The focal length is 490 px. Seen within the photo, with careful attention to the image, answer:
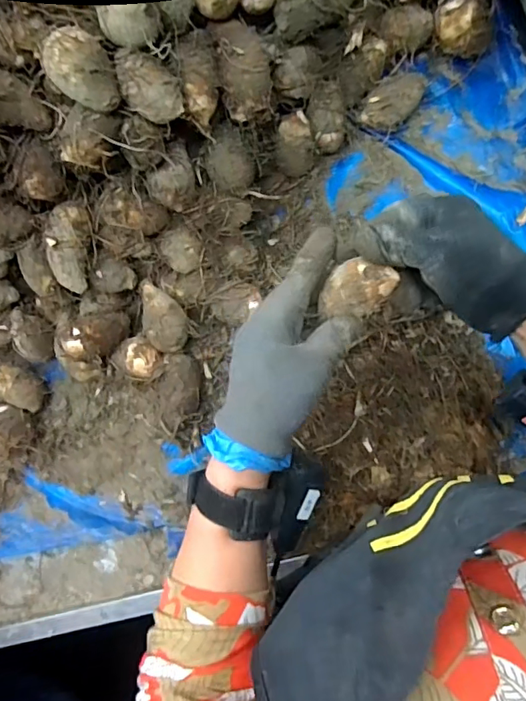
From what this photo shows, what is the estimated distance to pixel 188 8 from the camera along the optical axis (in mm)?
365

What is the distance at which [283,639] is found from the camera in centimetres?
25.6

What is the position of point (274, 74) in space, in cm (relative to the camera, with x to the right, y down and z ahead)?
(1.0, -24.7, 44.1)

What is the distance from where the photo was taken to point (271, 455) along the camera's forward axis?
323 mm

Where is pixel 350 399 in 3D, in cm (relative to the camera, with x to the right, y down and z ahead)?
(8.0, 4.5, 44.7)

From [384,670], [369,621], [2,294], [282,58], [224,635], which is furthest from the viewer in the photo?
[2,294]

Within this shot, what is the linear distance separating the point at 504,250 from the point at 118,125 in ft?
0.96

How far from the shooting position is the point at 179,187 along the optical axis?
0.43m

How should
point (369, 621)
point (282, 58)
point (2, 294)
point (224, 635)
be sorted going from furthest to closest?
1. point (2, 294)
2. point (282, 58)
3. point (224, 635)
4. point (369, 621)

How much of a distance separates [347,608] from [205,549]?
0.11m

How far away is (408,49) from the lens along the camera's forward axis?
46.5 centimetres

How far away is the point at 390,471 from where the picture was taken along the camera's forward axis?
0.43 metres

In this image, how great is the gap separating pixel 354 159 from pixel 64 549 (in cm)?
51.0

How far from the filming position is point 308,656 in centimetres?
23.3

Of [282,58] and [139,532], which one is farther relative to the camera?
[139,532]

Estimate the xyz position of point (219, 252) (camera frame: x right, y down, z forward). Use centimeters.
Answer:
(-4.1, -9.3, 46.9)

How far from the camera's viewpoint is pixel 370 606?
23.1 cm

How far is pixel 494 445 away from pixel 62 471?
0.44 meters

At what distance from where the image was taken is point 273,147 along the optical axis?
470 millimetres

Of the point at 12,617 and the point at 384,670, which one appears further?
the point at 12,617

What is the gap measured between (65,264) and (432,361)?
1.131 feet

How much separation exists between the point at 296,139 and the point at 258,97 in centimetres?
6.2

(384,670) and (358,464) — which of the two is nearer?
(384,670)
